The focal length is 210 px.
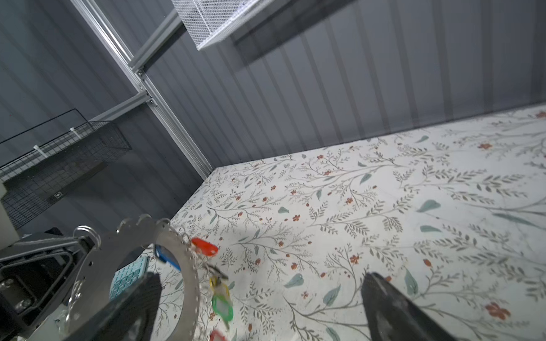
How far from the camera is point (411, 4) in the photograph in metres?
0.369

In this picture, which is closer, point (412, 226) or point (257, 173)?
point (412, 226)

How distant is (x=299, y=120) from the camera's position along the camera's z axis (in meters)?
0.604

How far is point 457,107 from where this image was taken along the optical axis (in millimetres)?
439

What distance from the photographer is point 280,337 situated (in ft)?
0.926

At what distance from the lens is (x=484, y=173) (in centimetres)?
32.1

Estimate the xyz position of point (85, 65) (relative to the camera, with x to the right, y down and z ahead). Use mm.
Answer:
(-604, -318, 628)

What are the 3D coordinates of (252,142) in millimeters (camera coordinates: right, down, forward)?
(-75, -94, 738)

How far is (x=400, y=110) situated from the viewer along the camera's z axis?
1.589 feet

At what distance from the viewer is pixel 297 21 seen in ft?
1.483

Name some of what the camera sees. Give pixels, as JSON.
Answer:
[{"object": "flat grey disc", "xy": [187, 273]}]

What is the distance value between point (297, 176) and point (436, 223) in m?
0.300

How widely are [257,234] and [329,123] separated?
13.08 inches

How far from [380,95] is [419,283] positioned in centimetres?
36.7

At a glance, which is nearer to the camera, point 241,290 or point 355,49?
point 241,290

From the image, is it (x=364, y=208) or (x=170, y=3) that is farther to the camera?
(x=170, y=3)

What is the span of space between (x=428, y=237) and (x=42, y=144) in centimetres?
86.7

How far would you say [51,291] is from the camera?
171 millimetres
